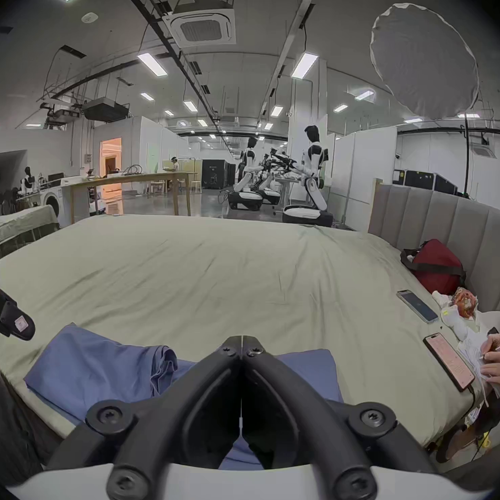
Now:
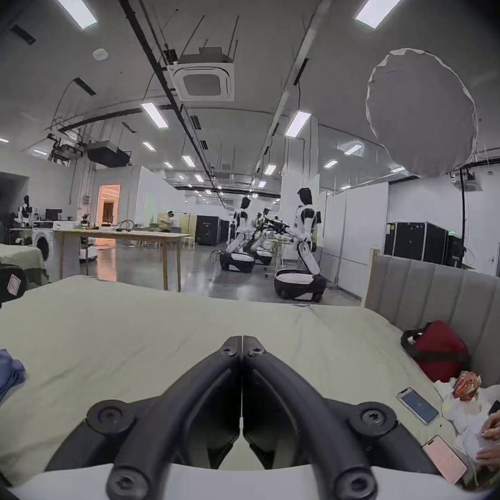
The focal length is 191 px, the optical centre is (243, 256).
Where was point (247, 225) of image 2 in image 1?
[255, 164]
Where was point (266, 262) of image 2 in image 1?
[274, 201]
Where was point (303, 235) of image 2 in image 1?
[310, 170]
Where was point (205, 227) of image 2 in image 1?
[211, 171]
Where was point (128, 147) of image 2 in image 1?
[125, 100]
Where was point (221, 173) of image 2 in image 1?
[225, 116]
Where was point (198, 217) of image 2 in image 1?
[204, 162]
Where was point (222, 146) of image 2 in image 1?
[225, 89]
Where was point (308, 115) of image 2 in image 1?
[315, 57]
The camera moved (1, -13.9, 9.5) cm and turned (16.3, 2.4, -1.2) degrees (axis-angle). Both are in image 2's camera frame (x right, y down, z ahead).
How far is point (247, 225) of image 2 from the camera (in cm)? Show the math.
Match in image 1: (255, 164)
Lens distortion: too large to triangulate
Estimated depth ≈ 388.7 cm
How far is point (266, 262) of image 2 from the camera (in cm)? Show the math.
Match in image 1: (274, 201)
Lens distortion: small
Without the rotation = (274, 201) rotated by (-16.3, -2.4, 1.2) degrees = (265, 257)
Disparity in y = 257 - 262 = -5 px, too small to triangulate
Estimated depth ≈ 500.3 cm
